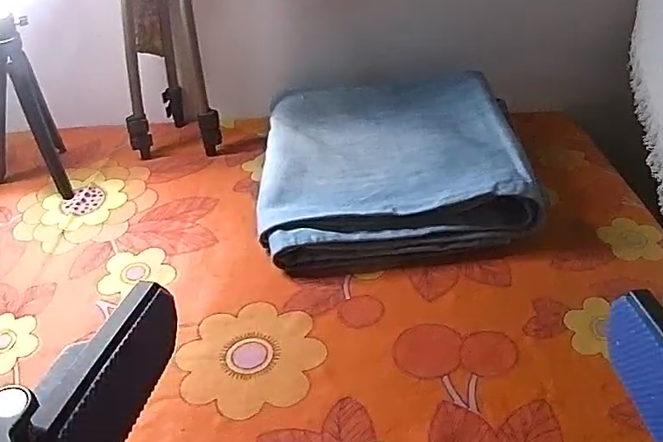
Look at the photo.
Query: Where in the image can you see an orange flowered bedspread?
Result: (386, 419)
